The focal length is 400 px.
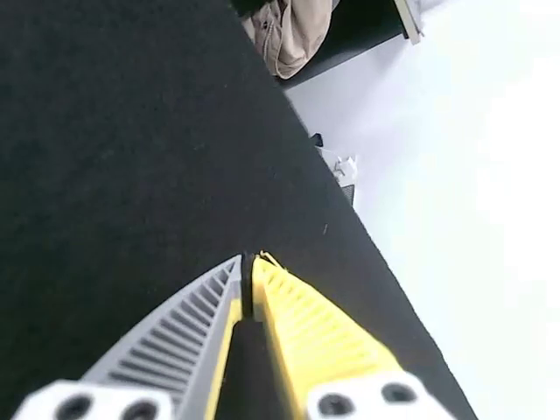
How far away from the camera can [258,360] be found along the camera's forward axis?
12.8 centimetres

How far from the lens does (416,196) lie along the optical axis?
1.066 m

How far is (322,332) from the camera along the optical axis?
0.305ft

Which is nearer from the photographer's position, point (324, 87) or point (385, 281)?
point (385, 281)

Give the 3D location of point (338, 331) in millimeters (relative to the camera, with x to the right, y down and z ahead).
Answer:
(16, 29, 93)

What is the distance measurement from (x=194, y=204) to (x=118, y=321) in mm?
44

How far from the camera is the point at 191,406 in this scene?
76mm

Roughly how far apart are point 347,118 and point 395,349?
116.2 centimetres

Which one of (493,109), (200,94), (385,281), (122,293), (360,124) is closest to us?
(122,293)

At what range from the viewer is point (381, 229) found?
3.594ft

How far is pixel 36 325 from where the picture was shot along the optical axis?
8.1 centimetres

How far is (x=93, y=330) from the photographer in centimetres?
9.1

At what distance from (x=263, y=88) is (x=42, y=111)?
0.358 feet

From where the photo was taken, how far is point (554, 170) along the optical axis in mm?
864

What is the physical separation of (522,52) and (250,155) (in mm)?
1110

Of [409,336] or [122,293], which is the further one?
[409,336]

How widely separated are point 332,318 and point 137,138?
0.243 feet

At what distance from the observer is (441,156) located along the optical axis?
105.5 centimetres

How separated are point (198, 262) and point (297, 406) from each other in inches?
2.34

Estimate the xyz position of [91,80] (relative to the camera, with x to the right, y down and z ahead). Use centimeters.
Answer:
(-4.9, -3.4, 10.8)

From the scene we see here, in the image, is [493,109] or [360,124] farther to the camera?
[360,124]

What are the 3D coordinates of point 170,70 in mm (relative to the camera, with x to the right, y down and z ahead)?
(-34, -46, 136)

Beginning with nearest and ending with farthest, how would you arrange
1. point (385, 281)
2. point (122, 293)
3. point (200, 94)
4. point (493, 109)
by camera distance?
point (122, 293) → point (200, 94) → point (385, 281) → point (493, 109)
